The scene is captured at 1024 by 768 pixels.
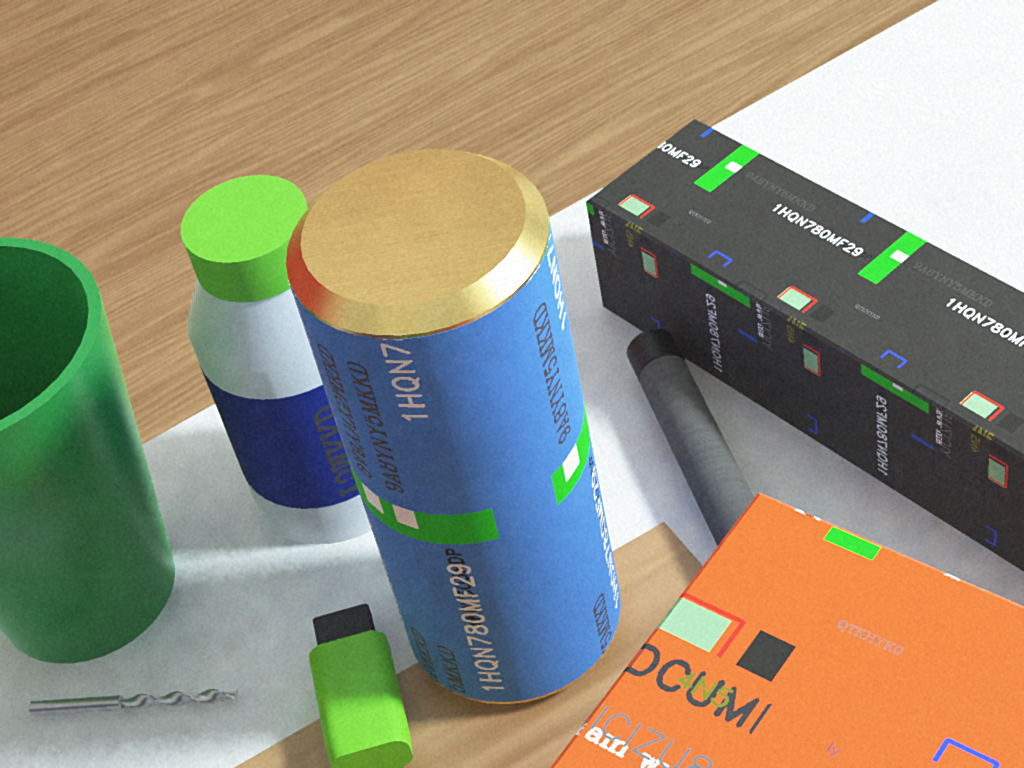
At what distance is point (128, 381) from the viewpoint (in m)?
1.66

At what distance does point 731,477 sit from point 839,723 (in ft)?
0.77

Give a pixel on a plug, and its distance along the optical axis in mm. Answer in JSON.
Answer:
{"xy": [358, 692], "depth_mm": 446}

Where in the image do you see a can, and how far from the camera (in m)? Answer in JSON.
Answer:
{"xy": [462, 416], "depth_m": 0.373}

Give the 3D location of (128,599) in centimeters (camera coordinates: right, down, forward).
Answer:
(-9.6, 5.4, 47.3)

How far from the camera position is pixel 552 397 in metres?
0.39

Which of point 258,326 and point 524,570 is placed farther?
point 258,326

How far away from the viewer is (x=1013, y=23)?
59.7 centimetres

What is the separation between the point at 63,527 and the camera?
1.443 ft

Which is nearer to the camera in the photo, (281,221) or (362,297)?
(362,297)

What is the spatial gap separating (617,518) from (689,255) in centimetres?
7.0

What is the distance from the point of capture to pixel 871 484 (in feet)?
1.58

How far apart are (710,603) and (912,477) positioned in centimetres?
22.6

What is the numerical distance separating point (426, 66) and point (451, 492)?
154.8 cm

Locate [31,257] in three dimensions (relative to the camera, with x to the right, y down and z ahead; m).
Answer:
(-0.114, -0.030, 0.449)

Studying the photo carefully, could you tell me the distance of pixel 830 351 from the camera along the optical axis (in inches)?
18.17

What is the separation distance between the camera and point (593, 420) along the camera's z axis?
51.1cm

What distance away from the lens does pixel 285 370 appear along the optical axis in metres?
0.45

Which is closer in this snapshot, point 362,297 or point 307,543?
point 362,297
